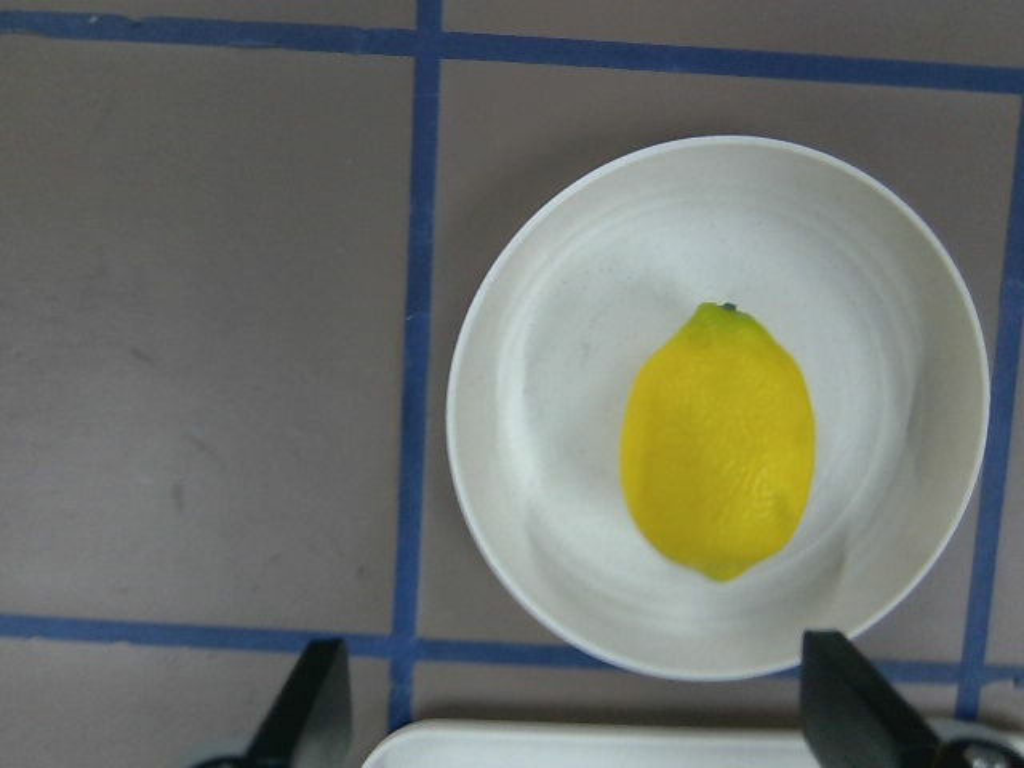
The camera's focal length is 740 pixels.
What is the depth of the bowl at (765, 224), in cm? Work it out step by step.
True size ≈ 20.2 cm
Edge pixels: (717, 136), (717, 679)
Size in the image = 679 - 136 = 543 px
Depth = focal length · true size / size in the image = 740 · 20.2 / 543 = 27.5 cm
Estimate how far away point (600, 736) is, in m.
0.305
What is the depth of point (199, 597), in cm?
30.4
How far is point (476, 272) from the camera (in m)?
0.291
